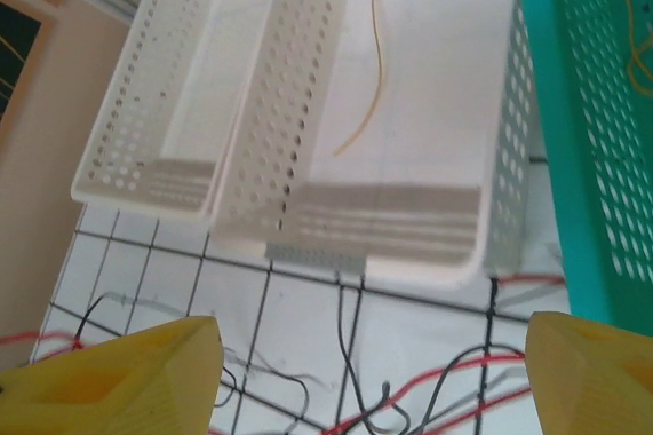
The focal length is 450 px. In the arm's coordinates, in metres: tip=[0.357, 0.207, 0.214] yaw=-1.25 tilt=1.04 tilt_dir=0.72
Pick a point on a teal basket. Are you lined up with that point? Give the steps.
Teal basket: at (639, 168)
Going straight down, the gripper lands at: (580, 364)
Offset right in the image ≈ 0.054 m
Offset up in the image ≈ 0.090 m
Image right, in the arm's axes = (cos(yaw), sin(yaw)) = (cos(-1.25), sin(-1.25)) = (0.315, -0.949)
Image up, in the arm's axes = (-sin(yaw), cos(yaw)) = (0.949, 0.315)
Move = offset right × image right + offset up × image up = 0.054 × (0.315, -0.949) + 0.090 × (0.949, 0.315) = (0.102, -0.023) m
New position = tip + move = (0.357, 0.207) + (0.102, -0.023) = (0.459, 0.184) m
Distance to move = √(0.102² + (-0.023)²) = 0.105 m
Lined up (within 0.02 m)? 0.105 ≥ 0.02, so no
